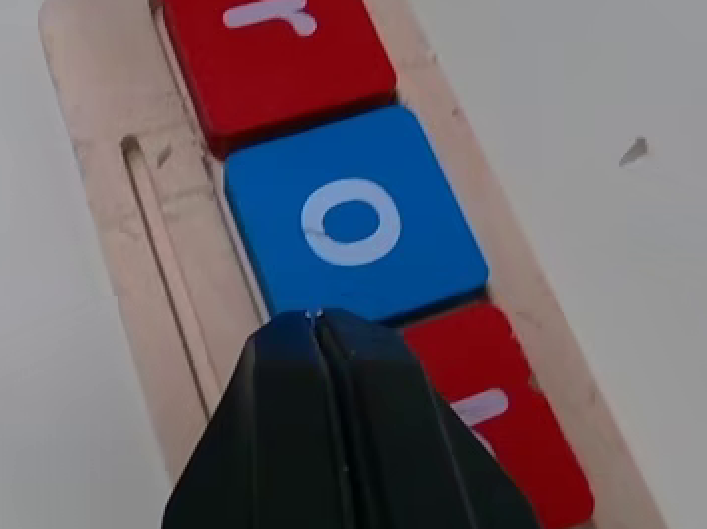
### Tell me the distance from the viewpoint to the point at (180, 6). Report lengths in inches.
Along the camera's viewing axis, the point at (180, 6) is 5.0 in out.

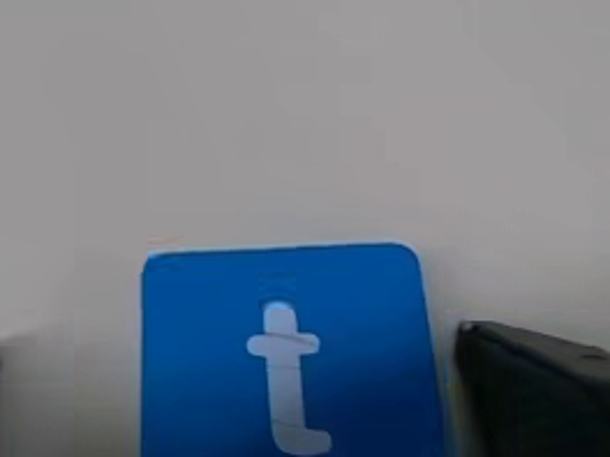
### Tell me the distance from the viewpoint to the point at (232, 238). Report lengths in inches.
Along the camera's viewing axis, the point at (232, 238) is 5.0 in out.

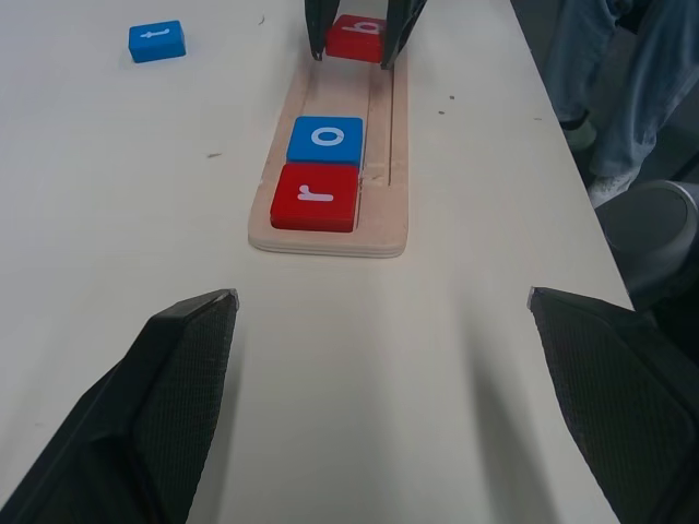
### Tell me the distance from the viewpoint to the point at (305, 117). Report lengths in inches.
Along the camera's viewing axis, the point at (305, 117) is 7.8 in out.

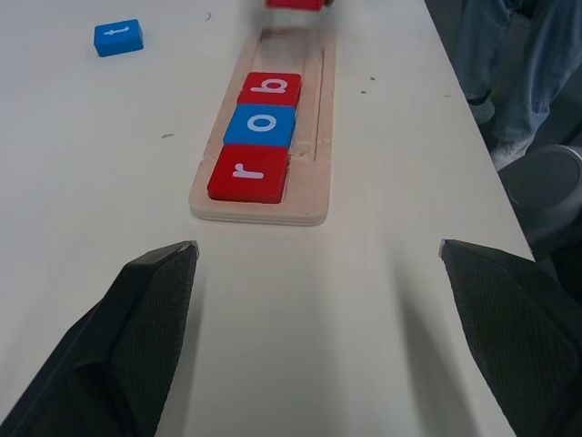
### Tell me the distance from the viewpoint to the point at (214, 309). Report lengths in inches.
Along the camera's viewing axis, the point at (214, 309) is 5.2 in out.

